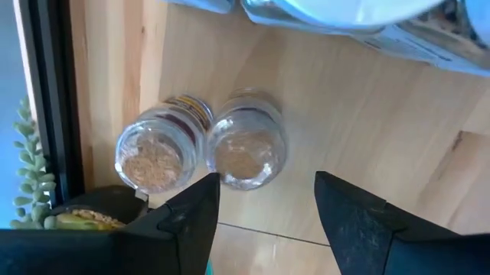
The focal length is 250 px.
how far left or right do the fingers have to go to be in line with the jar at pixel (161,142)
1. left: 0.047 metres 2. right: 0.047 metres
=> 1.
